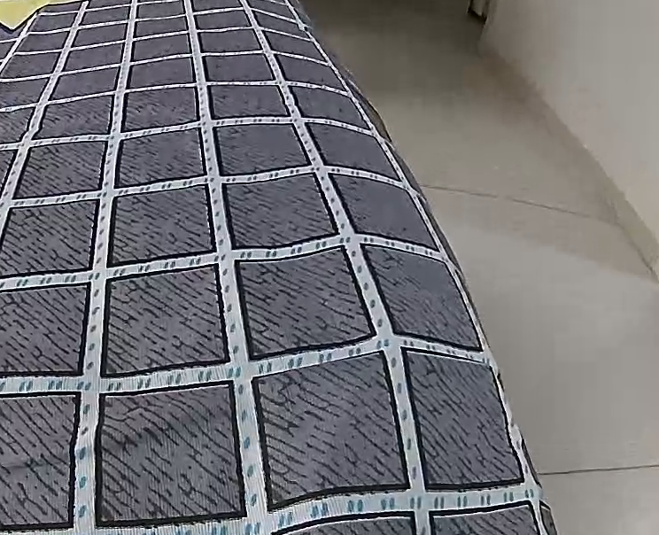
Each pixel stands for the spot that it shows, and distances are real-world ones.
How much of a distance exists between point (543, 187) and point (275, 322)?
5.280ft

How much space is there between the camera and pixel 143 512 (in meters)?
0.114

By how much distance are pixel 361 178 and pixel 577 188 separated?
165.3 cm

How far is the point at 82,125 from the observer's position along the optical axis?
0.793ft

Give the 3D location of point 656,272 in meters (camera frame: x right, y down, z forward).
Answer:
(0.986, -0.041, 1.437)

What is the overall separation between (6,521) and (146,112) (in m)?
0.205

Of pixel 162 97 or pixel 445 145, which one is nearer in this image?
pixel 162 97

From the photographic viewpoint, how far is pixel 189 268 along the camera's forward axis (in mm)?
177

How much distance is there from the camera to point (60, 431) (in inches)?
4.93

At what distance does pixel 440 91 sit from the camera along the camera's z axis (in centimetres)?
195.0

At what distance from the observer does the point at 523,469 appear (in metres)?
0.144

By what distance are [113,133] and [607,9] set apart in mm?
1905

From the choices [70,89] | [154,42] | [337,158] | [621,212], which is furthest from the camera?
[621,212]

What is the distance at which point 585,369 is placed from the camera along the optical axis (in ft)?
3.554

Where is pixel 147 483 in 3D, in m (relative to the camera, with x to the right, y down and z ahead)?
(-0.044, 0.052, 0.120)

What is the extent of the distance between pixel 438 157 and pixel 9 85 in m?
1.393

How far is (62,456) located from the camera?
0.120 m

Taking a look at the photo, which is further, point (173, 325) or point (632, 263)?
point (632, 263)

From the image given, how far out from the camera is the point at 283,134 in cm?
25.2

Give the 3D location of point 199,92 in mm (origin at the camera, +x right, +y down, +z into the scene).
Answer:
(-64, -95, 277)

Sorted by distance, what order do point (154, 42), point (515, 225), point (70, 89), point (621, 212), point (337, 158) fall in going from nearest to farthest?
1. point (337, 158)
2. point (70, 89)
3. point (154, 42)
4. point (515, 225)
5. point (621, 212)

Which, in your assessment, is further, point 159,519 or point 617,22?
point 617,22

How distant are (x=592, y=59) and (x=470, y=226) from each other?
0.953 m
